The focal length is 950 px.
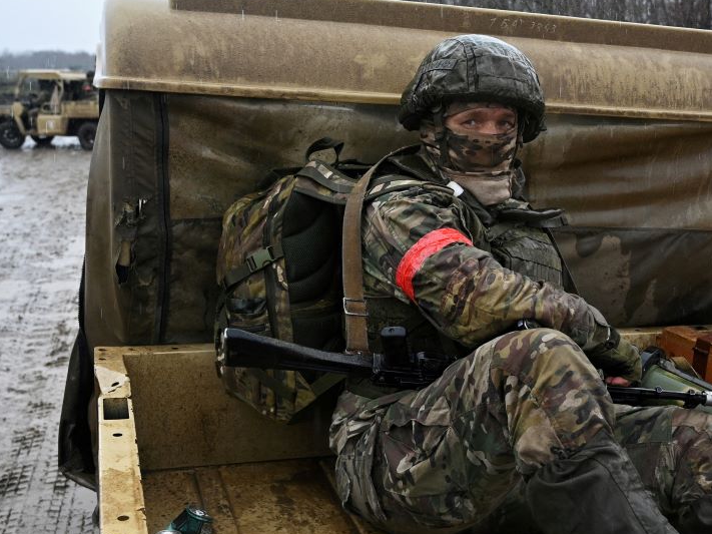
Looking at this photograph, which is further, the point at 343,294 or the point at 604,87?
the point at 604,87

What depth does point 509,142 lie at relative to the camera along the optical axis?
9.79 ft

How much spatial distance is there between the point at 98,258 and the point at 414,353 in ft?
4.10

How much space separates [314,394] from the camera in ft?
9.59

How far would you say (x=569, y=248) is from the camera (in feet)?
11.9

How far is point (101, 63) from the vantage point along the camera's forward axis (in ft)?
10.4

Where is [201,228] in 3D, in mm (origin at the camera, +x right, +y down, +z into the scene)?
(-515, -128, 3281)

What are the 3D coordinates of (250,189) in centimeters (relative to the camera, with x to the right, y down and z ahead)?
(-35, -26, 329)

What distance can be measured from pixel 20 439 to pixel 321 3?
10.1 feet

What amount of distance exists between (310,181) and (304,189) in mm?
34

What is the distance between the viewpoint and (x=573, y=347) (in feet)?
7.24

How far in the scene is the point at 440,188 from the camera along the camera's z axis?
277cm

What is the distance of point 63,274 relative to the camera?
366 inches

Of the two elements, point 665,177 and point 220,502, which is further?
point 665,177

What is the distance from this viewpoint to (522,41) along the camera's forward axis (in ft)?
11.3

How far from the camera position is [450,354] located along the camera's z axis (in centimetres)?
284

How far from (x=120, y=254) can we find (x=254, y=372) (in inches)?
24.7

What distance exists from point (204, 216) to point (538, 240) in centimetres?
112

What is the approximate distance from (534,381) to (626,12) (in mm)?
19185

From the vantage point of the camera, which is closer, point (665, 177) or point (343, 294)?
point (343, 294)

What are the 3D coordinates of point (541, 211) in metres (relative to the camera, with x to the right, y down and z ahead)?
(0.60, -0.18, 3.04)
